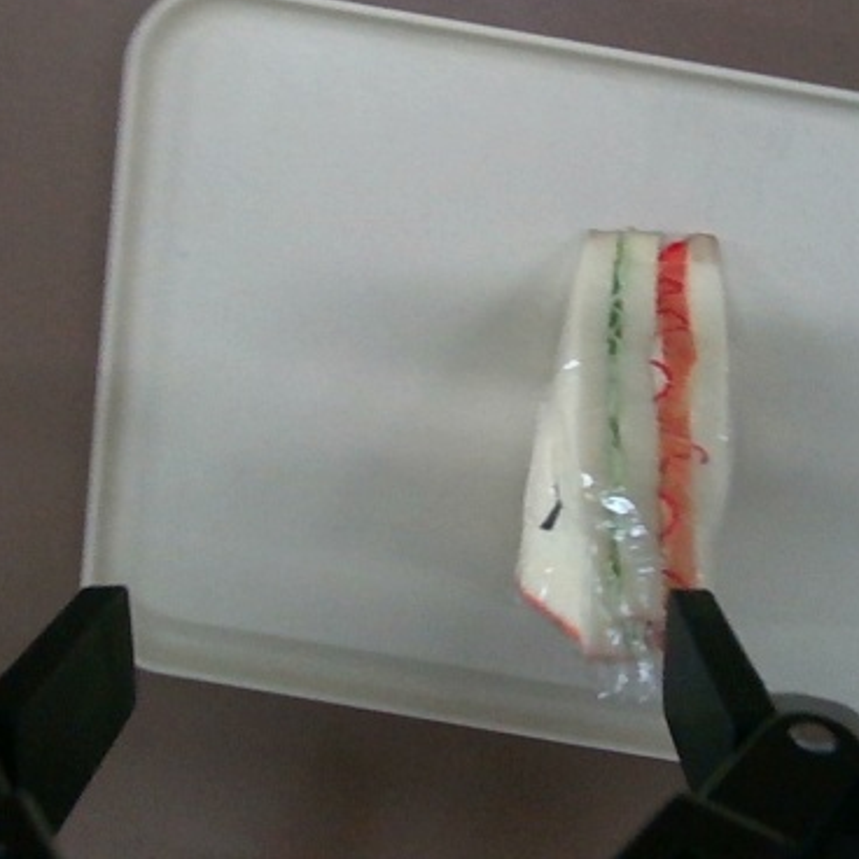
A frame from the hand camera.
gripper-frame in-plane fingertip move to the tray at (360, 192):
left: 2.7 centimetres; up: 6.7 centimetres
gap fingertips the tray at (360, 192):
19.0 centimetres
